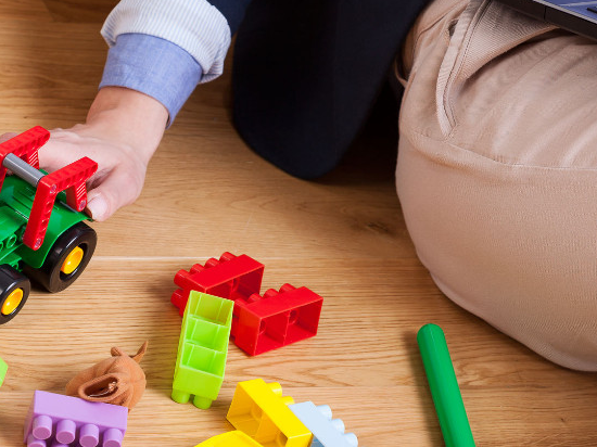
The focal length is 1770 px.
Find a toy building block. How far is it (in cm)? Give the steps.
Position in the image: (202, 349)
Edges: (193, 404), (210, 296)
Apparent size = √((210 - 193)² + (404 - 296)²) = 109 px
Real size ≈ 7.2 cm
Distance = focal length × real size / apparent size = 1770 × 7.2 / 109 = 116.9 cm
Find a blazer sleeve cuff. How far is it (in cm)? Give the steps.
Position in the image: (173, 22)
Edges: (119, 1), (229, 45)
Apparent size = √((229 - 119)² + (45 - 1)²) = 118 px
Real size ≈ 8.6 cm
Distance = focal length × real size / apparent size = 1770 × 8.6 / 118 = 129.0 cm
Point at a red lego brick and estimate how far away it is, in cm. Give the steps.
Position in the image: (275, 318)
Edges: (230, 335), (324, 299)
Apparent size = √((324 - 230)² + (335 - 299)²) = 101 px
Real size ≈ 6.9 cm
Distance = focal length × real size / apparent size = 1770 × 6.9 / 101 = 120.9 cm
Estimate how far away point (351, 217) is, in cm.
143.5
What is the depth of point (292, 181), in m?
1.463
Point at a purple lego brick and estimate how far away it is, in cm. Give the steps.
Position in the image: (75, 430)
Edges: (26, 421), (122, 437)
Apparent size = √((122 - 26)² + (437 - 421)²) = 97 px
Real size ≈ 6.1 cm
Distance = focal length × real size / apparent size = 1770 × 6.1 / 97 = 111.3 cm
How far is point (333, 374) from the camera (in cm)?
124.5
